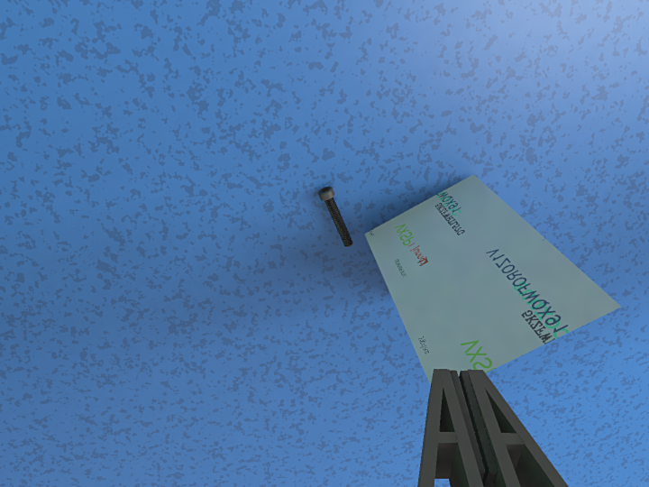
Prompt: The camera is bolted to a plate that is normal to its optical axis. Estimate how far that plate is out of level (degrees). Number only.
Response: 29

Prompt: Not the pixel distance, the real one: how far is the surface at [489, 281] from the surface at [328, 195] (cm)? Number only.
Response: 9

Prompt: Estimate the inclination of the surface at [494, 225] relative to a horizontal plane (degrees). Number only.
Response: 90

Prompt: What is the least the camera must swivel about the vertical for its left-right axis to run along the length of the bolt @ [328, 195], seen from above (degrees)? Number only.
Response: 68

